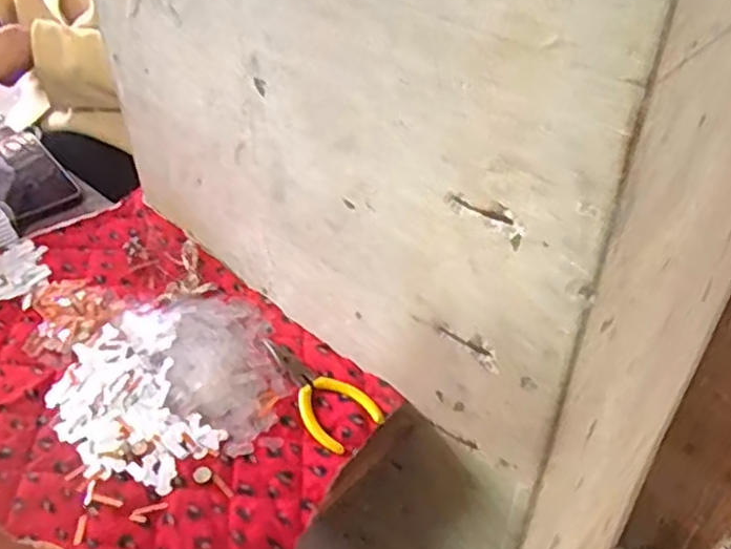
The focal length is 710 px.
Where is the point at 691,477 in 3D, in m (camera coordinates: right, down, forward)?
(0.512, 0.318, 1.092)

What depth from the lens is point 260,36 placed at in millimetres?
444

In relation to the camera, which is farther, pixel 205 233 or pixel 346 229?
pixel 205 233

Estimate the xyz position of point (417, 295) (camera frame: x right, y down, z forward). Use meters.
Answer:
(0.035, 0.014, 0.473)

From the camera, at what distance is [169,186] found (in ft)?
2.154

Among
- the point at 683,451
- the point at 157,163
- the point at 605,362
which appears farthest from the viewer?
the point at 683,451

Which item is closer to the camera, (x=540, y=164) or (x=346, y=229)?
(x=540, y=164)

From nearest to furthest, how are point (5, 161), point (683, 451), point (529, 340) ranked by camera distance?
point (529, 340) < point (5, 161) < point (683, 451)

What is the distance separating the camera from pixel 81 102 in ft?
3.721

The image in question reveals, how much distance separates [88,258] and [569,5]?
0.526 meters

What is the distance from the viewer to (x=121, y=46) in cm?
59.8

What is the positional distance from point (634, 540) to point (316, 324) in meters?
0.874

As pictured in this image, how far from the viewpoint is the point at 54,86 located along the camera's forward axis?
1.101 metres

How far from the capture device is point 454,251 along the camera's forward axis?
0.424 meters

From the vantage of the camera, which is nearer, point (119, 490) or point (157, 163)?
point (119, 490)

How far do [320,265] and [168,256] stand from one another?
0.655 feet

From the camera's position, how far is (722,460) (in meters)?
0.986

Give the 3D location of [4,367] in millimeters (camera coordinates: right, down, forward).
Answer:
(-287, 74, 572)

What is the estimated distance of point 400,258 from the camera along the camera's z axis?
466 millimetres

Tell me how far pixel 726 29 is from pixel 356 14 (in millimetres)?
184

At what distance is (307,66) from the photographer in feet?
1.425

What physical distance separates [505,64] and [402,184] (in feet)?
0.376

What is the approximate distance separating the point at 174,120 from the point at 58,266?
20.3 centimetres
